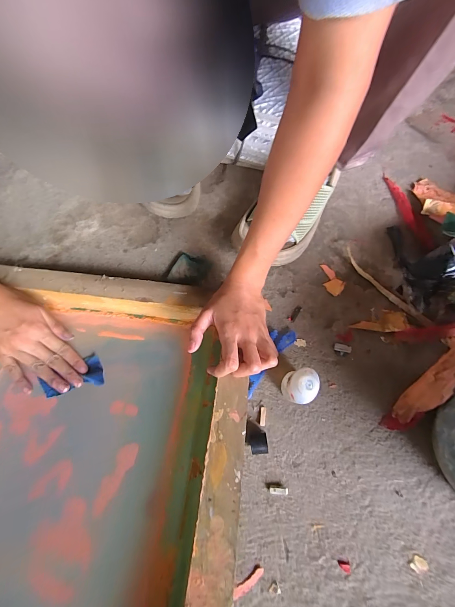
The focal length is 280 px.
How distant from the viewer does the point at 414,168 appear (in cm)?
46.8

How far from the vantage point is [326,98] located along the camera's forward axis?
0.679 ft

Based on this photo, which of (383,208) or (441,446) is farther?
(383,208)

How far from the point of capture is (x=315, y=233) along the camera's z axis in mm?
446

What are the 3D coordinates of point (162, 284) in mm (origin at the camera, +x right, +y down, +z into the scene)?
(-90, -27, 386)

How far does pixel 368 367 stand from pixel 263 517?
23.3cm

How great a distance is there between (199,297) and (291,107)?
0.235 metres

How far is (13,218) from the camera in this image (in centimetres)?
47.3

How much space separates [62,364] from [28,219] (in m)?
0.270

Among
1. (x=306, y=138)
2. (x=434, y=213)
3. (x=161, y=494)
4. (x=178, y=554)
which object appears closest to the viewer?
(x=306, y=138)

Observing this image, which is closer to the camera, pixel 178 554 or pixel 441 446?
pixel 178 554

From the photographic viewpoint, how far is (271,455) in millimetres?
360

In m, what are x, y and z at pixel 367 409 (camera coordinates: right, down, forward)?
(0.186, 0.141, 0.369)

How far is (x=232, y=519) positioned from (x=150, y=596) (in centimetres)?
9.4

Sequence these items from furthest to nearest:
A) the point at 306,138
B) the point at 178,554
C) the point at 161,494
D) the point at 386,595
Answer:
the point at 386,595, the point at 161,494, the point at 178,554, the point at 306,138

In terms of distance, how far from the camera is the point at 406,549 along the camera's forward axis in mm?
325

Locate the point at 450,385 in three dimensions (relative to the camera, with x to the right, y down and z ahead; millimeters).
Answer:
(281, 103, 349)

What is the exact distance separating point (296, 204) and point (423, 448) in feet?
1.164

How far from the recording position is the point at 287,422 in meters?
0.370

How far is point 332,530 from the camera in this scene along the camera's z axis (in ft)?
1.096

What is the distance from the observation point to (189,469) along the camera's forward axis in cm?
29.6

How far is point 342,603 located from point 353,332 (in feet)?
1.028

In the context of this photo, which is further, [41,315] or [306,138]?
[41,315]
